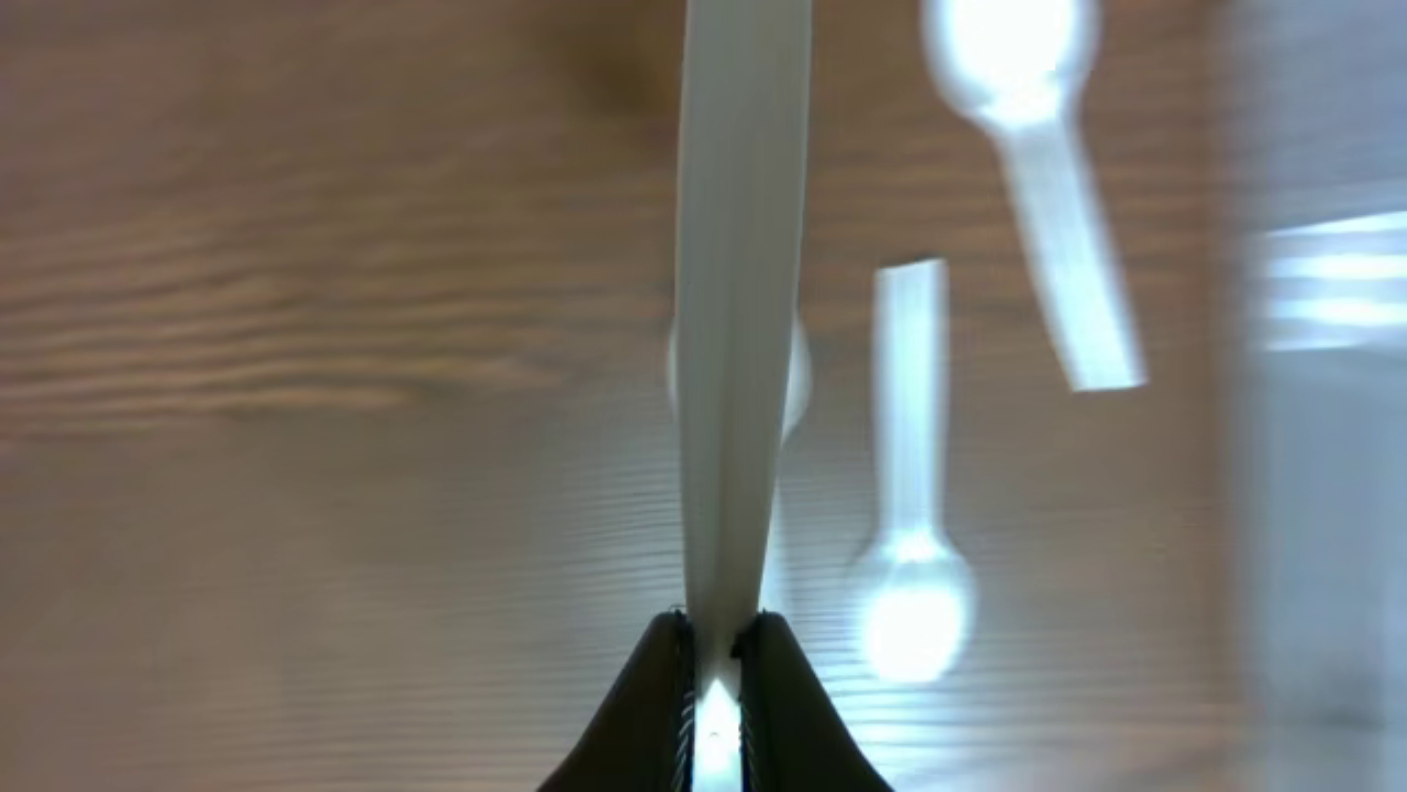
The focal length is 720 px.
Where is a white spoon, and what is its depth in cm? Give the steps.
Pixel: (911, 579)
Edges: (881, 272), (923, 681)
Size in pixels = √((923 - 881)² + (681 - 272)²) = 411 px
True size ≈ 16.9 cm
Distance = focal length · true size / size in pixels = 720 · 16.9 / 411 = 29.6 cm
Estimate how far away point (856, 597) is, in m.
0.288
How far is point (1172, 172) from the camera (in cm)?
26.0
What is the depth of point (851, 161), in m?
0.261
